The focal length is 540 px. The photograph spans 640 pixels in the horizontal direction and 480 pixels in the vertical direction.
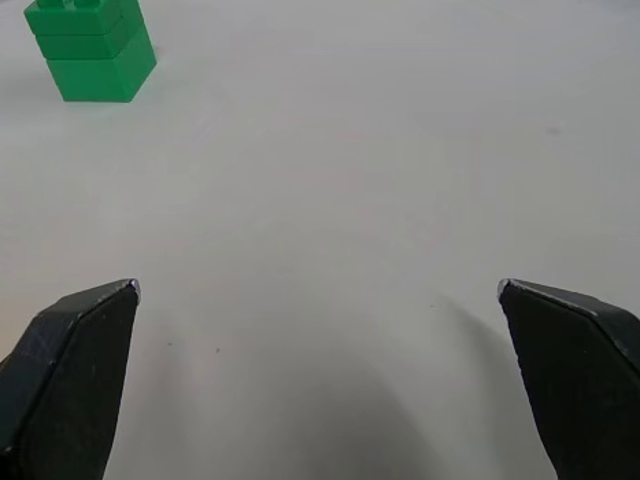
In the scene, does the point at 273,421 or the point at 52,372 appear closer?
the point at 52,372

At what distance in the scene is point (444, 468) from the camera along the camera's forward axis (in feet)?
0.358

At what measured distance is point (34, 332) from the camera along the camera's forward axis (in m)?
0.068

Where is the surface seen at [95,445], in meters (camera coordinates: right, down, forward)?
(-0.032, 0.030, 0.074)

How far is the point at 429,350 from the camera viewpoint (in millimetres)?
129

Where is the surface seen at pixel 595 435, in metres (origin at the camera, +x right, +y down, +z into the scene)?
(0.038, 0.027, 0.075)

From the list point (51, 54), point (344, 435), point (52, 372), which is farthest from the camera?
point (51, 54)

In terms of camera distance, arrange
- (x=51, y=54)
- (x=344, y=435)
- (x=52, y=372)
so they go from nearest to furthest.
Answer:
(x=52, y=372) → (x=344, y=435) → (x=51, y=54)

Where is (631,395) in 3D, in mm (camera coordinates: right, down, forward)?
(39, 20, 69)

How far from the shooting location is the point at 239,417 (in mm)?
119

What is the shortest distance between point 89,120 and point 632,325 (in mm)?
205

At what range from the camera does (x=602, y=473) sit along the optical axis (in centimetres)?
7.3

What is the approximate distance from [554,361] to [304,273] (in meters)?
0.074

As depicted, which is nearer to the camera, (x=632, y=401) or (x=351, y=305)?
(x=632, y=401)

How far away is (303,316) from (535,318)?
0.060 metres

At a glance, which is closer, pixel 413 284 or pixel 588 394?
pixel 588 394

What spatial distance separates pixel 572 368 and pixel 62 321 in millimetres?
74

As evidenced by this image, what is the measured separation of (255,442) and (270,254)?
0.182 ft

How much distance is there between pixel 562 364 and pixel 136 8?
0.202 m

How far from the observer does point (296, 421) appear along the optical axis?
118mm

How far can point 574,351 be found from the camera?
0.267ft

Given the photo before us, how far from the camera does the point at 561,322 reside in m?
0.085

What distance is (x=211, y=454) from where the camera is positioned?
0.371 ft
